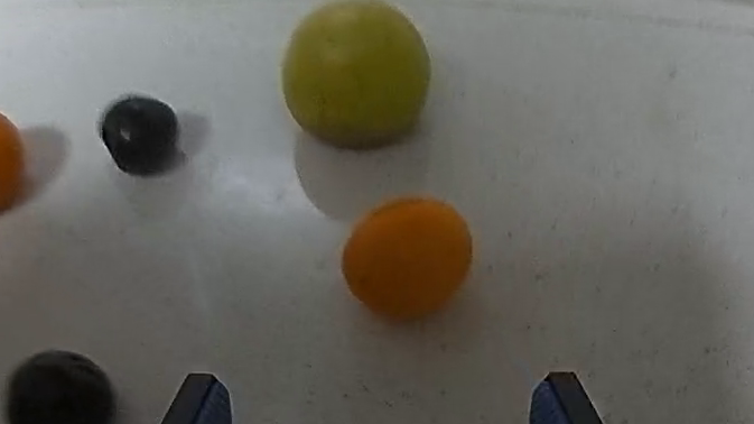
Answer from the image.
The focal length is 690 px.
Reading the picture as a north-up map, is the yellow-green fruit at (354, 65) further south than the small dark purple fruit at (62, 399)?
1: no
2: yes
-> 1
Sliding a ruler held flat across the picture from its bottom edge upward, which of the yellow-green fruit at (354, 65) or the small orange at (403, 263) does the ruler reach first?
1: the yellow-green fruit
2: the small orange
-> 2
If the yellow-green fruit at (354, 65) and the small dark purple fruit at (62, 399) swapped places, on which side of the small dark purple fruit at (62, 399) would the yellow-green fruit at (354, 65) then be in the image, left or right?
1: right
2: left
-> 2
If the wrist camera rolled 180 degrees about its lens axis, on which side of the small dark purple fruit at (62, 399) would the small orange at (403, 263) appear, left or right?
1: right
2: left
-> 2
